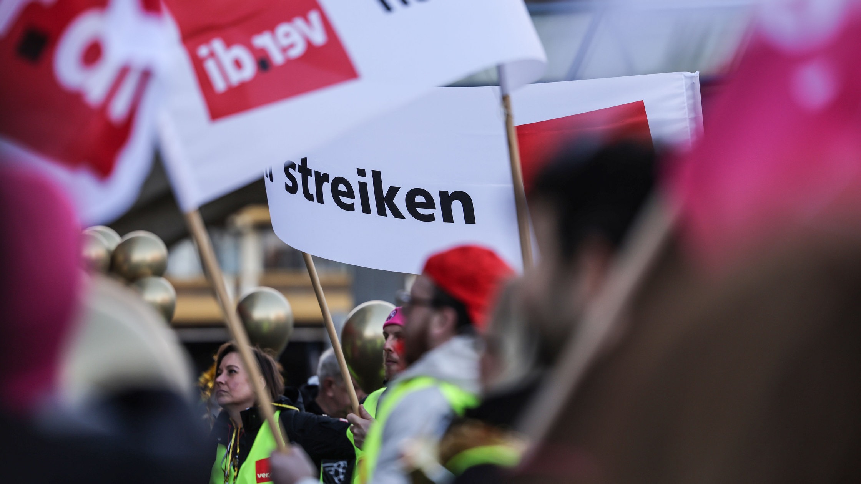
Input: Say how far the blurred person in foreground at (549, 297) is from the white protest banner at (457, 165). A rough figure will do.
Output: Just about 2.4 meters.
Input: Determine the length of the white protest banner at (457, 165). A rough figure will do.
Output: I'd guess 1.3 meters.
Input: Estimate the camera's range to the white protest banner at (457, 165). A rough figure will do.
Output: Depth: 4.4 meters.
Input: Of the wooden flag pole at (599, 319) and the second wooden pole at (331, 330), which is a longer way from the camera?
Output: The more distant is the second wooden pole.
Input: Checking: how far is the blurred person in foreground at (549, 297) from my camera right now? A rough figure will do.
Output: Somewhere near 2.0 meters.
